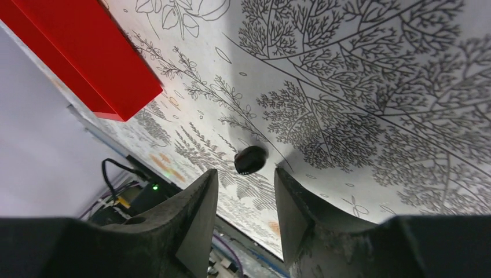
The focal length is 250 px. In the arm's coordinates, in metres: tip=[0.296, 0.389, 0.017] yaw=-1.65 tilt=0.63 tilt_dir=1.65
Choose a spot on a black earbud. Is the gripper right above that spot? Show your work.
Black earbud: pixel (249, 162)
Where the gripper would land: (246, 172)
Gap right in the image ≈ 0.001 m
Gap up in the image ≈ 0.010 m
Image right, in the arm's axes = (cos(yaw), sin(yaw)) = (cos(-1.65), sin(-1.65)) = (-0.079, -0.997)
Image up, in the arm's axes = (-sin(yaw), cos(yaw)) = (0.997, -0.079)
Move = gap right · image right + gap up · image up = 0.001 · (-0.079, -0.997) + 0.010 · (0.997, -0.079) = (0.010, -0.002) m
New position = tip + move = (0.296, 0.389) + (0.010, -0.002) = (0.306, 0.387) m
Length of the move = √(0.010² + (-0.002)²) = 0.010 m
Lined up (within 0.02 m)? 0.010 < 0.02, so yes
